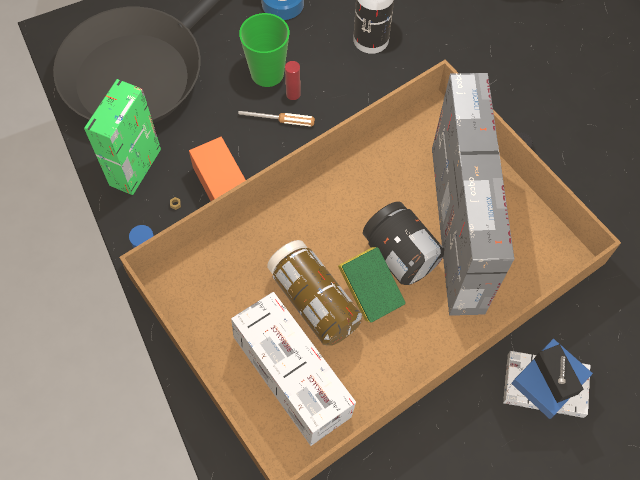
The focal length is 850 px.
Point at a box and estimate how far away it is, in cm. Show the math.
Position in the image: (123, 136)
Edges: (103, 169), (145, 100)
Apparent span = sqrt((145 - 103)^2 + (169 - 100)^2) = 81 px
Physical span: about 12.7 cm
Distance = focal length * physical span / apparent span = 850 * 12.7 / 81 = 133.3 cm
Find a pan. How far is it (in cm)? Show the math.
Position in the image: (130, 57)
Edges: (53, 72), (200, 59)
Apparent span = sqrt((200 - 53)^2 + (72 - 59)^2) = 148 px
Physical span: about 24.0 cm
Distance = focal length * physical span / apparent span = 850 * 24.0 / 148 = 137.8 cm
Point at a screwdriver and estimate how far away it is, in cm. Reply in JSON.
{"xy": [285, 118], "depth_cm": 138.0}
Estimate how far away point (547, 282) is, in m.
1.274
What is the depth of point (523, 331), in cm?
124.3
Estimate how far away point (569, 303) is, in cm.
126.3
